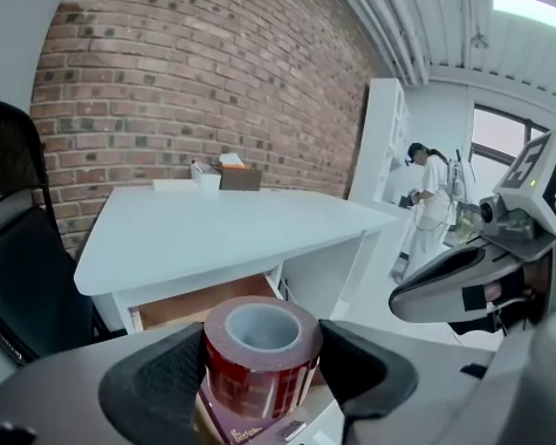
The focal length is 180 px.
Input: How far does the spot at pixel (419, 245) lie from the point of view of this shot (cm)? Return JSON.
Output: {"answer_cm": 135.0}
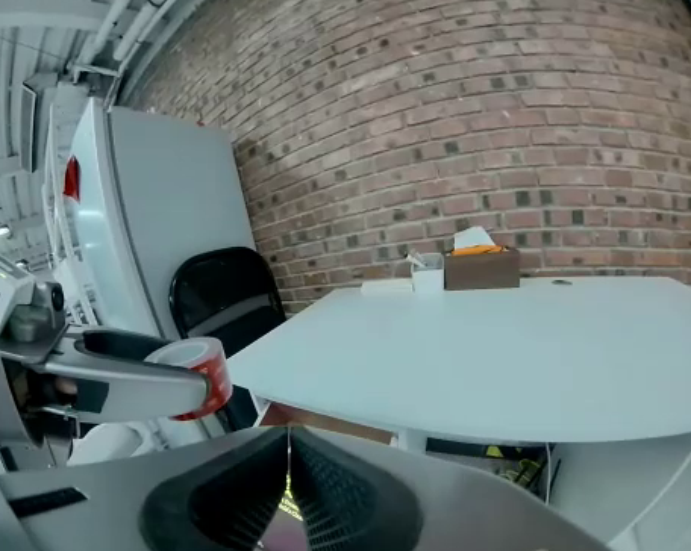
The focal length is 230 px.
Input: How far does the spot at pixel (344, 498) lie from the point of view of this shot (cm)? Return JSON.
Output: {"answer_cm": 5.7}
